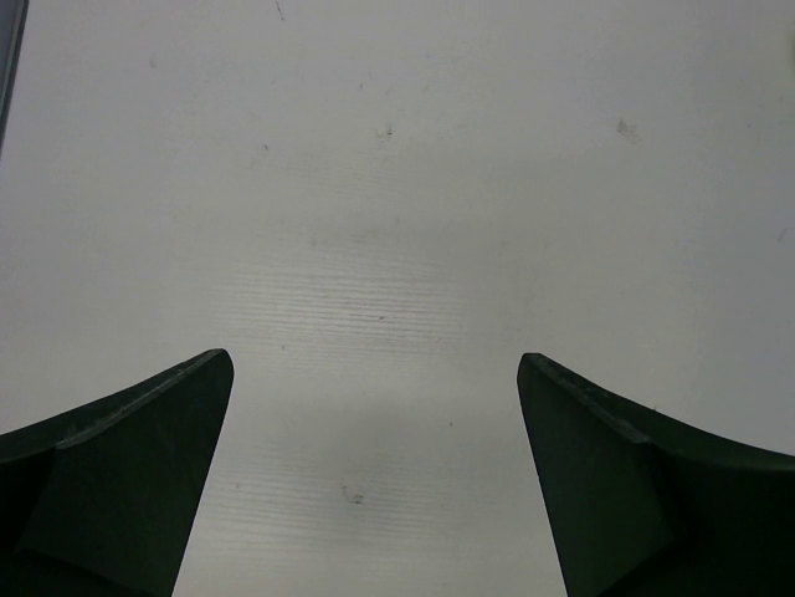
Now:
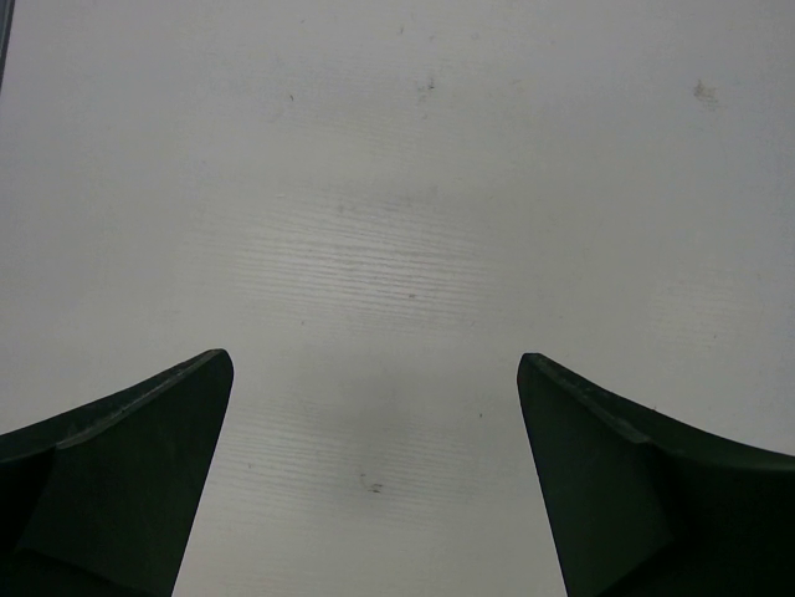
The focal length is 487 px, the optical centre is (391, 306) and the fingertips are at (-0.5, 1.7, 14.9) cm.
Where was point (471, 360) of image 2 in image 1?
[440, 374]
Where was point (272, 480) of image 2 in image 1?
[259, 498]
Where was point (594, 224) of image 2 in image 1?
[542, 246]
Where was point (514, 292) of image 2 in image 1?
[475, 310]
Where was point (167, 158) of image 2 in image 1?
[152, 204]
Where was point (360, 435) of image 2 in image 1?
[341, 450]
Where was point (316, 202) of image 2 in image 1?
[290, 237]
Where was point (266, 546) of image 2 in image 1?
[254, 563]
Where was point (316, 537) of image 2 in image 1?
[303, 552]
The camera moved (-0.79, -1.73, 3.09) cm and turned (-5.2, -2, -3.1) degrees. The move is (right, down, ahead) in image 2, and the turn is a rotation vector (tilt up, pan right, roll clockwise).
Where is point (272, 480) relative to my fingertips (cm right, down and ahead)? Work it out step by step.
Match in image 1: (259, 498)
Lens distortion: small
With the camera's turn undone = (259, 498) rotated by (5.2, 2, 3.1) degrees = (272, 441)
Disparity in y = 441 − 480 = -39 px
Pixels from centre = 441 − 306 = 135 px
Depth = (focal length × move down − pixels from centre × move ahead) ÷ disparity = (487 × (-1.73) − 135 × 3.09) ÷ (-39) = (-842.51 − 417.15) ÷ (-39) = -1259.66 ÷ (-39) = 32.3 cm
Right of the camera = (x − centre x) × depth ÷ focal length = (272 − 391) × 32.3 ÷ 487 = -7.9 cm
Down from the camera = (y − centre y) × depth ÷ focal length = (480 − 306) × 32.3 ÷ 487 = 11.5 cm
From the fingertips = (right, down, depth) − fingertips = (-7.9, 11.5, 32.3) − (-0.5, 1.7, 14.9) = (-7.4, 9.8, 17.4) cm
Between the fingers? no
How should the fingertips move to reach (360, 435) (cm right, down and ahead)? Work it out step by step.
Match in image 1: (341, 450)
Lens distortion: small
With the camera's turn undone = (341, 450) rotated by (5.2, 2, 3.1) degrees = (353, 400)
Disparity in y = 400 − 435 = -35 px
Pixels from centre = 400 − 306 = 94 px
Depth = (focal length × move down − pixels from centre × move ahead) ÷ disparity = (487 × (-1.73) − 94 × 3.09) ÷ (-35) = (-842.51 − 290.46) ÷ (-35) = -1132.97 ÷ (-35) = 32.4 cm
Right of the camera = (x − centre x) × depth ÷ focal length = (360 − 391) × 32.4 ÷ 487 = -2.1 cm
Down from the camera = (y − centre y) × depth ÷ focal length = (435 − 306) × 32.4 ÷ 487 = 8.6 cm
From the fingertips = (right, down, depth) − fingertips = (-2.1, 8.6, 32.4) − (-0.5, 1.7, 14.9) = (-1.6, 6.9, 17.5) cm
Between the fingers? no
